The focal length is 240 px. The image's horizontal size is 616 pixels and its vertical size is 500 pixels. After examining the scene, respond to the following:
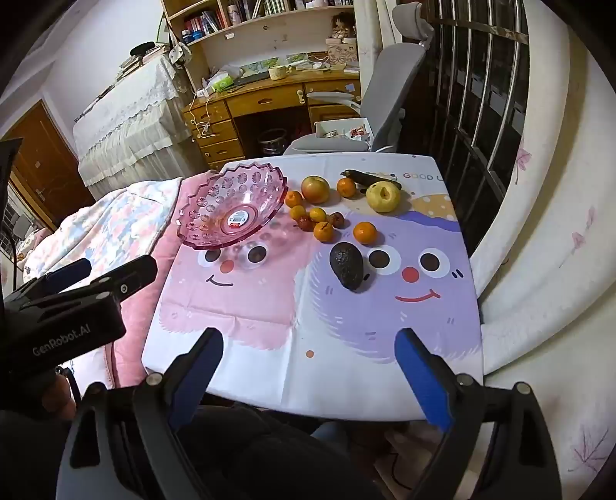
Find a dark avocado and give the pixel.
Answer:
[348, 265]

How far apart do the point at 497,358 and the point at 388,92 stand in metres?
0.792

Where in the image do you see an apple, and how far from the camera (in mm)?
[315,188], 489 mm

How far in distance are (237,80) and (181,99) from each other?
0.422 m

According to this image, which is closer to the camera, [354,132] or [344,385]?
[344,385]

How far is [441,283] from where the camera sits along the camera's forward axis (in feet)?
1.254

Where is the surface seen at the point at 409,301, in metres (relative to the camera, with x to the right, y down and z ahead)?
(0.173, 0.064, 0.378)

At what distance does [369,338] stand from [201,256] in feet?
1.316

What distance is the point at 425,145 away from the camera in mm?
922

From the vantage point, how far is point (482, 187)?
490 mm

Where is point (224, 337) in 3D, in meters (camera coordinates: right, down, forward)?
(-0.155, 0.133, 0.396)

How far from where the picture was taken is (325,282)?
0.423 m

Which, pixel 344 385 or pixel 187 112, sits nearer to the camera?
pixel 344 385

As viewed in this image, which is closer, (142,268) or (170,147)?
(142,268)

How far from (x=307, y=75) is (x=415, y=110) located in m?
0.682

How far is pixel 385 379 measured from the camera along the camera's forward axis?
31.9 centimetres

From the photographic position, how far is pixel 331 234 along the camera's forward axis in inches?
17.99

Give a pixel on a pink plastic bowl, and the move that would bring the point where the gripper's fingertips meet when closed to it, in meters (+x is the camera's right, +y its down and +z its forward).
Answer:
(233, 210), offset (-0.195, -0.174, 0.439)

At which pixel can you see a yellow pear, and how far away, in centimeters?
(382, 196), 45.7 centimeters

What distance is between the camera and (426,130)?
0.857 m

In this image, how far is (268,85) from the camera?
1040 millimetres
